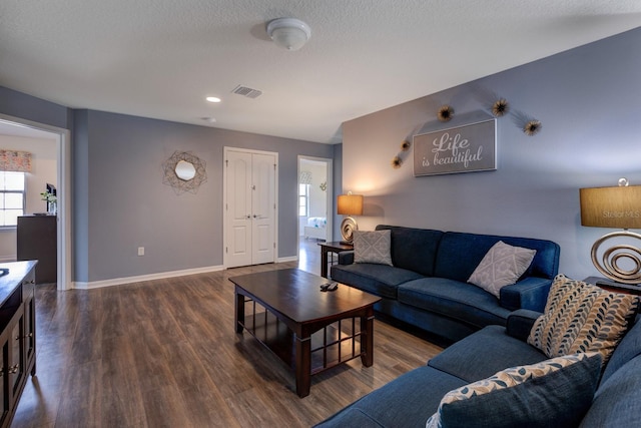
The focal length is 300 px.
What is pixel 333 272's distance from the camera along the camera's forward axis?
3.62m

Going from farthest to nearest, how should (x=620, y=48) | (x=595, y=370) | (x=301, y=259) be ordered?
(x=301, y=259) > (x=620, y=48) > (x=595, y=370)

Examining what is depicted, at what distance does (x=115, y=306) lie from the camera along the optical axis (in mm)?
3475

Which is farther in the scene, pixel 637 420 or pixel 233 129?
pixel 233 129

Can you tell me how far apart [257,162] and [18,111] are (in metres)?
3.13

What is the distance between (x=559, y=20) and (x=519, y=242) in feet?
5.58

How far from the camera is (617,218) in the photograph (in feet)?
6.44

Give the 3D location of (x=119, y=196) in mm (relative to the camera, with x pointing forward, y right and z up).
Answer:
(4340, -2878, 244)

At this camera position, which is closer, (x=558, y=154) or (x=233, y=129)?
(x=558, y=154)

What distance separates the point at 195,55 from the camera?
102 inches

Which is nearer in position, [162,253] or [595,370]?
[595,370]

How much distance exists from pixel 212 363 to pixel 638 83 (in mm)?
3783

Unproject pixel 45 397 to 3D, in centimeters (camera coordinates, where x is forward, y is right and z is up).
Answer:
(189, -172, -115)

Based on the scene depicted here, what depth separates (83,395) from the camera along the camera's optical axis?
1913 mm

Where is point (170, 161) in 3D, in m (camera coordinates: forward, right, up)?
(4.70, -2.32, 0.81)

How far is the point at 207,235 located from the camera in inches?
199

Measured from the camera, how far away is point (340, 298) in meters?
2.32

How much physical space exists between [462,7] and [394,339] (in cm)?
258

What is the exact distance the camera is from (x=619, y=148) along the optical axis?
2.31 meters

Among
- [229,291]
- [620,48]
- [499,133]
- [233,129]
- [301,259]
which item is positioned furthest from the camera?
[301,259]

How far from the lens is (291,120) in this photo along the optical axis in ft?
15.2

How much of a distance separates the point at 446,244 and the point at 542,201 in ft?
2.97

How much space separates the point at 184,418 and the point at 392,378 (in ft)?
4.35
